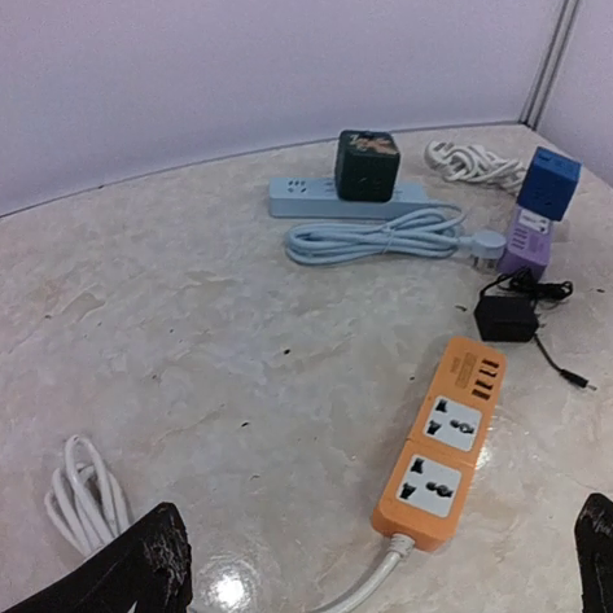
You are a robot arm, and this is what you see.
**To slide the orange power strip toward the centre of the photo, which side of it should I push, right or left?
Options: left | right**
right

**Looking at this photo's reflection in a mirror, which side of the picture is the orange power strip on, right or left?
Options: left | right**
left

**Were the two exactly the same model, which would appear bigger in this gripper's view, the black adapter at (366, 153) or the orange power strip?
Options: the orange power strip | the black adapter**
the orange power strip

